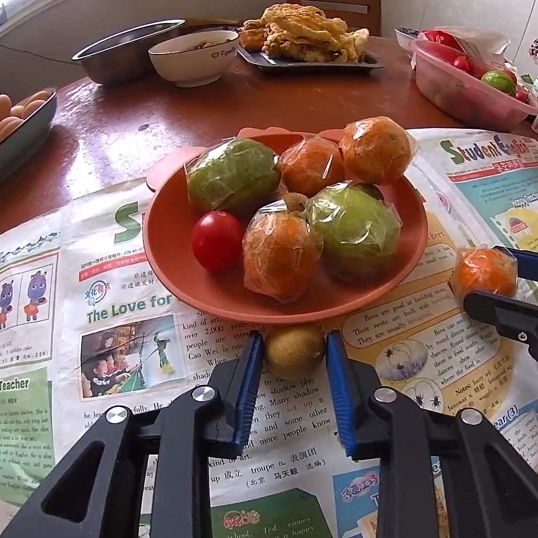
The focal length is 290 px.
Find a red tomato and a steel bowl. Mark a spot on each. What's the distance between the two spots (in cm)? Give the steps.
Red tomato: pixel (218, 231), depth ≈ 13.4 cm
Steel bowl: pixel (119, 58), depth ≈ 25.8 cm
Gap across the image ≈ 33.7 cm
Depth gap = 25.8 − 13.4 = 12.4 cm
Straight-line distance = √(gap across the image² + depth gap²) = √(33.7² + 12.4²) = 35.9 cm
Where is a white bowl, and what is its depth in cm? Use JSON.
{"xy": [182, 64], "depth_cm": 24.4}
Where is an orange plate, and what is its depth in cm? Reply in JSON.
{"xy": [221, 295], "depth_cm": 13.8}
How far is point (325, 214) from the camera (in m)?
0.136
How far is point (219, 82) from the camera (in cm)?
29.7
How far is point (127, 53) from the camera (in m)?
0.257
